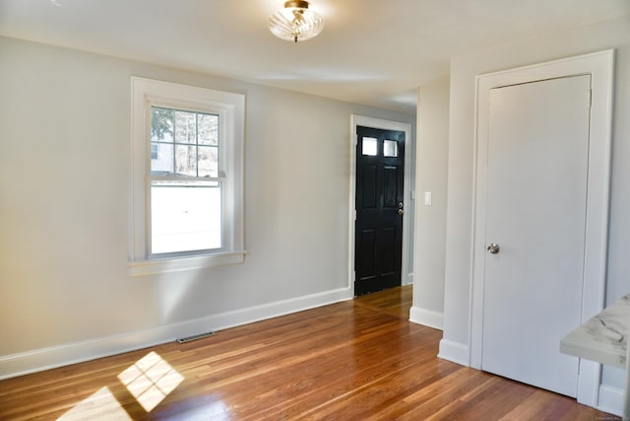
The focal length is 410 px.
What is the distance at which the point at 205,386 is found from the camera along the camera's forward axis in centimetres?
262

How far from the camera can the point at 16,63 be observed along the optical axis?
2713 mm

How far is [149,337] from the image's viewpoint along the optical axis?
3299mm

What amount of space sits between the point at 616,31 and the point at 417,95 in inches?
73.6

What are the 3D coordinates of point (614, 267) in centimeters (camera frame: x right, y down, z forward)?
(172, 33, 234)

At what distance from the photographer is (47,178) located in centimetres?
284

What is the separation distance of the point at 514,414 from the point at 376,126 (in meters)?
3.42

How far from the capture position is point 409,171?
17.5ft

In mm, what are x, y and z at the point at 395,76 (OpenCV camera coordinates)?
(700, -1167, 3557)

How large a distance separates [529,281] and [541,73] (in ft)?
4.36

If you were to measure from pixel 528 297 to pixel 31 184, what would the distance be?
3418 millimetres

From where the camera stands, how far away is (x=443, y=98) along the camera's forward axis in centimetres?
374

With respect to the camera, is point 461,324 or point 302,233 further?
point 302,233

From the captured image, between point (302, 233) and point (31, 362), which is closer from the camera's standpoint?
point (31, 362)

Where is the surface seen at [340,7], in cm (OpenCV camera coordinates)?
(13, -108, 218)

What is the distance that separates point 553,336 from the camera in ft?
8.40

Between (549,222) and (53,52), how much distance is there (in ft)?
11.5

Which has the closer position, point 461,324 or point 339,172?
point 461,324

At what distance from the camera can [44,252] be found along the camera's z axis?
286cm

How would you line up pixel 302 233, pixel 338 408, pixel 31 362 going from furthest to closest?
pixel 302 233 → pixel 31 362 → pixel 338 408

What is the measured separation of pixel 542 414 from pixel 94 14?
3.42 metres

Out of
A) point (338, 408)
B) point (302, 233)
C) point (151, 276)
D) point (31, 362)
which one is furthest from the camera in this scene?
point (302, 233)

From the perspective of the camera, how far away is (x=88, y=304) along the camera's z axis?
303cm
